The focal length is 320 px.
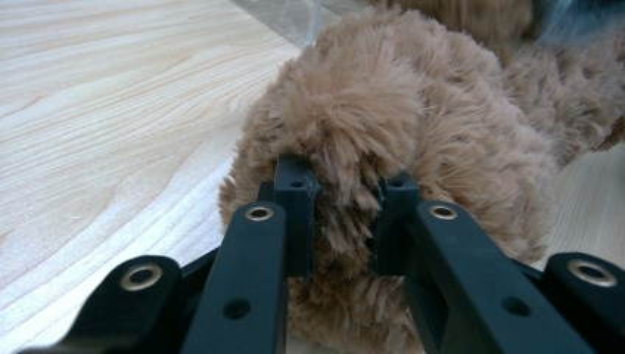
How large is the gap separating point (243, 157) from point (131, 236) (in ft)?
0.308

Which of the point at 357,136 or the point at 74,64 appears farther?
the point at 74,64

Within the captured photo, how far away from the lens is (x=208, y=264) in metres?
0.075

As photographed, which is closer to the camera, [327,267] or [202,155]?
[327,267]

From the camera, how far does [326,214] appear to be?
92 mm

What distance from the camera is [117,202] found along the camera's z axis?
173mm

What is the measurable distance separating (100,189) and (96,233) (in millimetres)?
28

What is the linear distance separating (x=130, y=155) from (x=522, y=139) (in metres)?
0.203

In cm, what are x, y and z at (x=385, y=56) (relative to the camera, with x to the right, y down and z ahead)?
(2.3, -3.8, 10.2)

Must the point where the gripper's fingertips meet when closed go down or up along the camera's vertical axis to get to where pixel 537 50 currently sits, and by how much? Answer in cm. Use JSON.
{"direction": "up", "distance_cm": 5.4}

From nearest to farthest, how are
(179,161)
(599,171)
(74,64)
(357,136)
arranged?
(357,136) → (179,161) → (74,64) → (599,171)

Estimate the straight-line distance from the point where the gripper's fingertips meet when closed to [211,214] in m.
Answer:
0.098

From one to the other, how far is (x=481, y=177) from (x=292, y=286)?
69 mm

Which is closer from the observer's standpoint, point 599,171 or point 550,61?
point 550,61

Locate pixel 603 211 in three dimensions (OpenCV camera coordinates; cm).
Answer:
(23.0, 2.7, 25.1)

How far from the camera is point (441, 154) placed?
97 mm

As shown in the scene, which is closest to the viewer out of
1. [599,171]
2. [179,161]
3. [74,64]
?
[179,161]

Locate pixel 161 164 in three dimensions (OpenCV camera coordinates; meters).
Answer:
(-0.093, -0.008, 0.196)

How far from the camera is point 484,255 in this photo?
0.063 metres

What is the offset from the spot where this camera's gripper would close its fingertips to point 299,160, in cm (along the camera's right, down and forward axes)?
(-0.8, 0.0, -1.2)

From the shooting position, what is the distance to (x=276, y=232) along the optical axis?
0.070 m

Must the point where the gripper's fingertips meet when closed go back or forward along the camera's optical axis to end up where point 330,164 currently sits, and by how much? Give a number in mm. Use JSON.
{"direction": "back", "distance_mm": 19}

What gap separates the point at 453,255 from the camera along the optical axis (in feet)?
0.204

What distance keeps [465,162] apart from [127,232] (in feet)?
0.522

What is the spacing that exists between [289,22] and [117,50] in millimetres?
169

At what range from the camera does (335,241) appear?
0.302ft

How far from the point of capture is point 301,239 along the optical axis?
0.085 m
